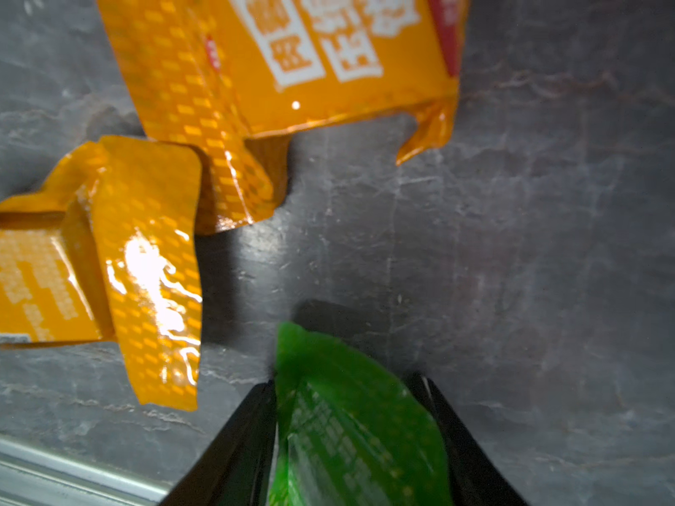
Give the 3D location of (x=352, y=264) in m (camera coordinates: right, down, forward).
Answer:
(0.004, 0.003, 0.083)

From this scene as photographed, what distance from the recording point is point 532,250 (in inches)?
3.05

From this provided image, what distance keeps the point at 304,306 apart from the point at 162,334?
39 mm

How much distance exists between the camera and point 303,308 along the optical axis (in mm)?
90

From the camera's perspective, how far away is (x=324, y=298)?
3.46 inches

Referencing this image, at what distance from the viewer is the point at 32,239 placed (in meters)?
0.068

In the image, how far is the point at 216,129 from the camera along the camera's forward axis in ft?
0.214

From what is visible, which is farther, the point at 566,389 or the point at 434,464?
the point at 566,389

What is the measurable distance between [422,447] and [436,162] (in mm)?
66

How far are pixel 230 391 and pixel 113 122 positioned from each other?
87 mm

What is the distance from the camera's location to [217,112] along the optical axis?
0.064m

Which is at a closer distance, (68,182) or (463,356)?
(68,182)

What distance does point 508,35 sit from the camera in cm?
6.0

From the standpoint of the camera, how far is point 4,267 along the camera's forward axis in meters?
0.072

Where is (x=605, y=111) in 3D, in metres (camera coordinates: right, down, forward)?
(0.062, -0.031, 0.064)

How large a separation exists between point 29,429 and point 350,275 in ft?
0.504

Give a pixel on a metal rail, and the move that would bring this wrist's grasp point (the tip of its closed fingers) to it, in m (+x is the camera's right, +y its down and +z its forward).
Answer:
[28,464], offset (-0.142, 0.042, 0.036)
